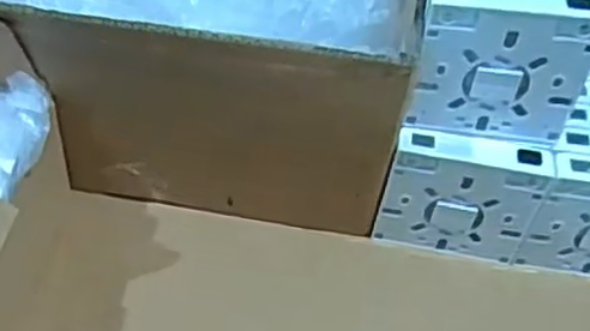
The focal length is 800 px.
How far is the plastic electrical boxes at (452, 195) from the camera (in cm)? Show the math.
Opposite edges: (387, 177), (541, 206)
Actual span ≈ 9.4 cm
Span in pixels = √((541 - 387)² + (206 - 177)²) = 157 px
Distance = focal length · actual span / span in pixels = 800 · 9.4 / 157 = 47.9 cm
